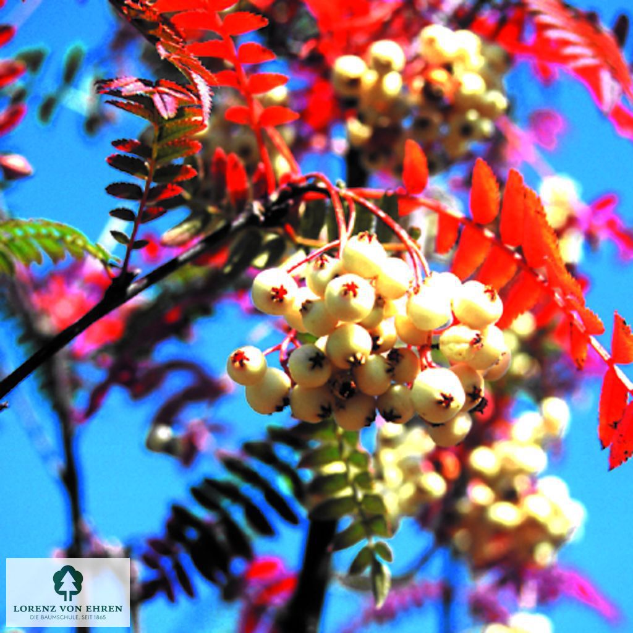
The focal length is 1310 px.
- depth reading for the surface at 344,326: 22.8 cm
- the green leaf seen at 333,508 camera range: 29.1 cm
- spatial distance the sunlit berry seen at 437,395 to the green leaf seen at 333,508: 7.6 cm
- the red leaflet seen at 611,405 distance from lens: 23.5 cm
